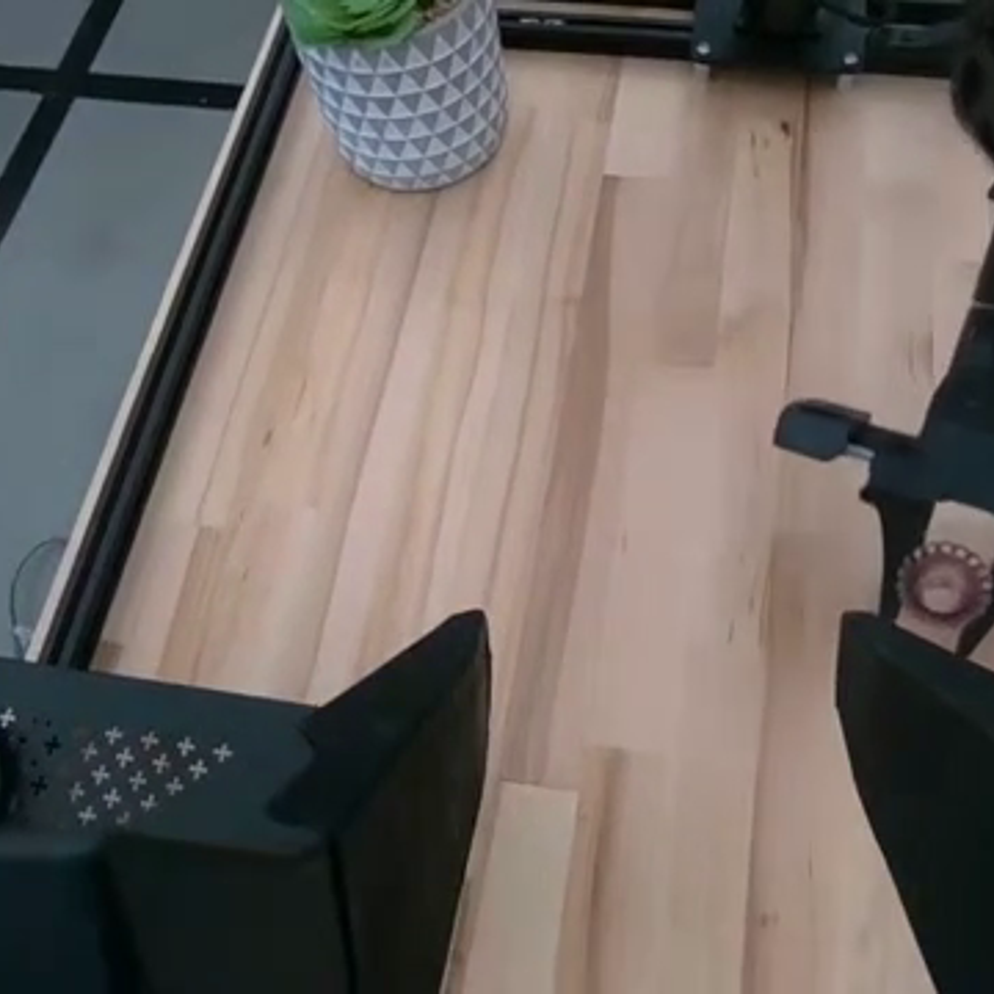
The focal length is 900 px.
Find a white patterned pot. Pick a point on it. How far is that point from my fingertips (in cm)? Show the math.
Where the fingertips would meet: pixel (672, 661), depth ≈ 11.0 cm
White patterned pot: pixel (412, 95), depth ≈ 56.1 cm
Ahead = object depth − fingertip depth = 56.1 − 11.0 = 45.1 cm
Right of the fingertips ≈ -12.1 cm
Down from the fingertips ≈ -27.7 cm
Straight-line distance = √(ahead² + right² + down²) = √(45.1² + (-12.1)² + (-27.7)²) = 54.3 cm
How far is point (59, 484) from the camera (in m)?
1.51
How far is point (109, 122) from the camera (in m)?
1.83
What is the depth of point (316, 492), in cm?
55.4
